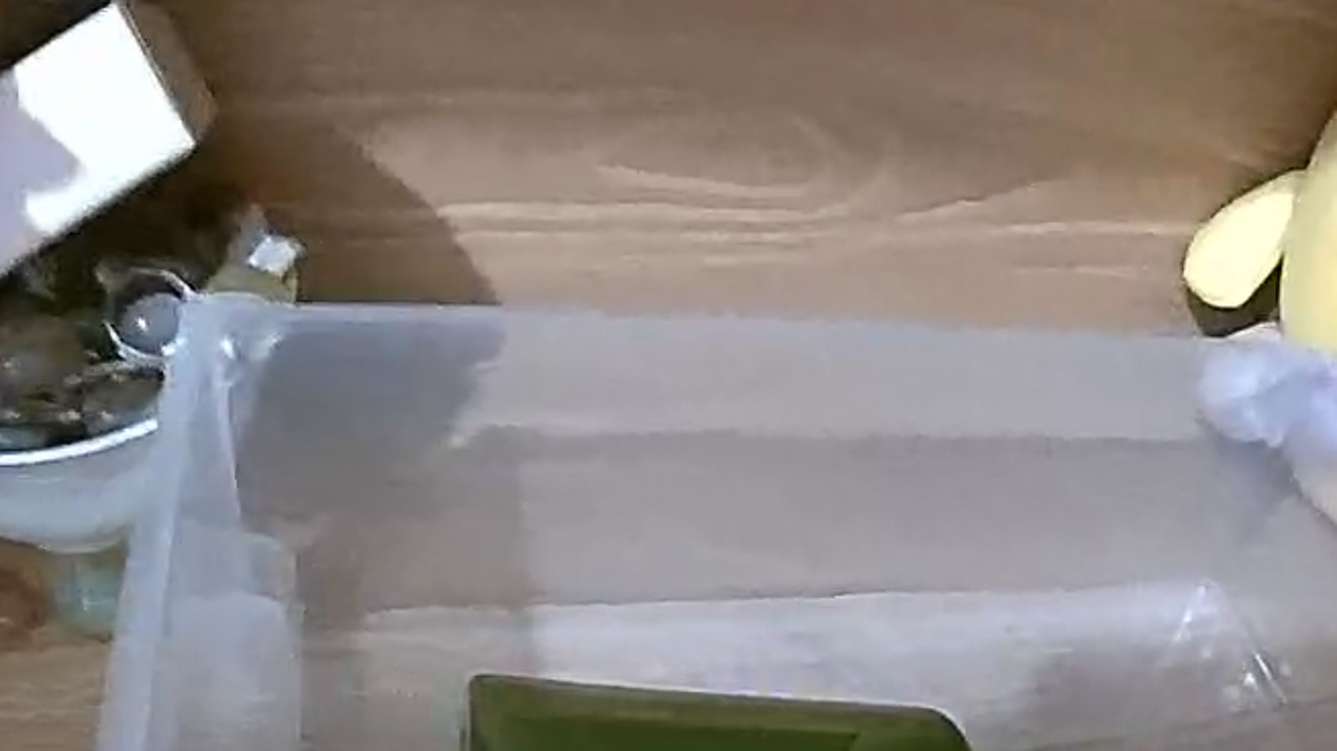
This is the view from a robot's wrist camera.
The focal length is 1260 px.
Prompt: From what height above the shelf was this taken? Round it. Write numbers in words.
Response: Eight inches.

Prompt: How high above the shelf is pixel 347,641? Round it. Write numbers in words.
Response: Zero inches.

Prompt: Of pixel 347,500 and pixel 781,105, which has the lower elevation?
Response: Pixel 347,500.

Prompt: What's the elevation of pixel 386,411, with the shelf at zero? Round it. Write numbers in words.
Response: Two inches.

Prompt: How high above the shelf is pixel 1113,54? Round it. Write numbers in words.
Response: Four inches.

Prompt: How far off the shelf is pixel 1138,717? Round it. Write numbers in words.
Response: Zero inches.

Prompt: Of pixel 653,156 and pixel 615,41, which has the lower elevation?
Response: Pixel 653,156.

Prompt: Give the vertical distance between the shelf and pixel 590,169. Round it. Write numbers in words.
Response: Two inches.

